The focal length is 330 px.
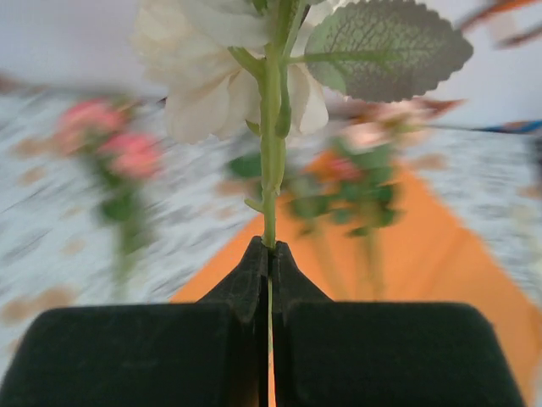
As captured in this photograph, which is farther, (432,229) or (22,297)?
(432,229)

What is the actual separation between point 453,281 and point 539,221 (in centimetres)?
26.8

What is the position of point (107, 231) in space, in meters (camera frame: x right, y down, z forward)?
(-0.208, 0.036, 0.430)

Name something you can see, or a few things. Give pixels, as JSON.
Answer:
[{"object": "cream flower", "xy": [216, 76]}]

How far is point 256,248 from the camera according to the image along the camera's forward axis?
127mm

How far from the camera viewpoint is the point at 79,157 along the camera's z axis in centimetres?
44.0

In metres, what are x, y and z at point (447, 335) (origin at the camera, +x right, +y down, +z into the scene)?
(0.017, 0.013, 0.031)

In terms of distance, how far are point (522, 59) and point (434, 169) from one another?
8.29 inches

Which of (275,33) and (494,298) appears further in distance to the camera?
(494,298)

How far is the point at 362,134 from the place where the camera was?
0.47m

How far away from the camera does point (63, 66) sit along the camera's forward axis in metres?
0.42

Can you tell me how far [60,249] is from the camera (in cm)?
41.0

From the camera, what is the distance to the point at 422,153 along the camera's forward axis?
61.7 centimetres

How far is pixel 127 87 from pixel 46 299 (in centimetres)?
30.0

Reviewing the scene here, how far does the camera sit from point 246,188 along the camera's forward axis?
1.639ft

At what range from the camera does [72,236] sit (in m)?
0.42

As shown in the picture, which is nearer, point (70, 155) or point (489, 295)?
point (70, 155)
